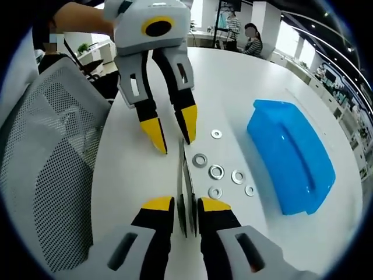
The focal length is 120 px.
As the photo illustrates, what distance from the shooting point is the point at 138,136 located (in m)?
0.169

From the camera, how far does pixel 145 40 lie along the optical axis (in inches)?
3.27

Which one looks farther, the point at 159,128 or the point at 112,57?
the point at 112,57

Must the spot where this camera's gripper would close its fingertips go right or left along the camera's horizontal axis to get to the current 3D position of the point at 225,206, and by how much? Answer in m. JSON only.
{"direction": "right", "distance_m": 0.026}

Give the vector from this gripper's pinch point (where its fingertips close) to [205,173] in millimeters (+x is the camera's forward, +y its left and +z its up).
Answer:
(17, -18, 25)

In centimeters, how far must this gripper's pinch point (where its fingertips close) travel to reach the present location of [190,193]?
0.6

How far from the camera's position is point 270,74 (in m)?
0.406

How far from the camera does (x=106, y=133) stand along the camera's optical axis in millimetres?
170

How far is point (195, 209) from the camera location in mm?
115

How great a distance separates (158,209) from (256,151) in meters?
0.153

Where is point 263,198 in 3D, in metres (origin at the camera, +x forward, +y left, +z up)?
(0.122, -0.097, -0.070)

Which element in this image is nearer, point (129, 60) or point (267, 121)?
point (129, 60)

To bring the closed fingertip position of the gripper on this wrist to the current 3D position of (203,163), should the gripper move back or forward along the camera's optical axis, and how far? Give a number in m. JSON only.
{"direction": "forward", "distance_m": 0.023}

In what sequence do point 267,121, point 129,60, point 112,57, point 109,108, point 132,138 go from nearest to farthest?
point 129,60 → point 267,121 → point 132,138 → point 109,108 → point 112,57

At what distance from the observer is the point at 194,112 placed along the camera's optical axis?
0.481 feet

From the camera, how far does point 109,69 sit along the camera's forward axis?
2.319 meters

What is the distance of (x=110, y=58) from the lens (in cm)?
262.1

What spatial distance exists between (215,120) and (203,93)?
0.269ft

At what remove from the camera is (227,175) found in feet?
0.463

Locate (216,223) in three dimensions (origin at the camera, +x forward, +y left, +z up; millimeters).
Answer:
(65, -19, -52)

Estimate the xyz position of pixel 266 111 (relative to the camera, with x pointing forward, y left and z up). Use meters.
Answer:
(0.134, -0.103, 0.040)

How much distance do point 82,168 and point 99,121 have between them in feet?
0.327

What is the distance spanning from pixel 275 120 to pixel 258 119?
0.079m

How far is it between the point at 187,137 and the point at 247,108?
150 mm

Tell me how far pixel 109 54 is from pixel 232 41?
3493 millimetres

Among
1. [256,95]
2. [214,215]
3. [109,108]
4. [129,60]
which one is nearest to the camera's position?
[214,215]

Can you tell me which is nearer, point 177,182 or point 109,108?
point 177,182
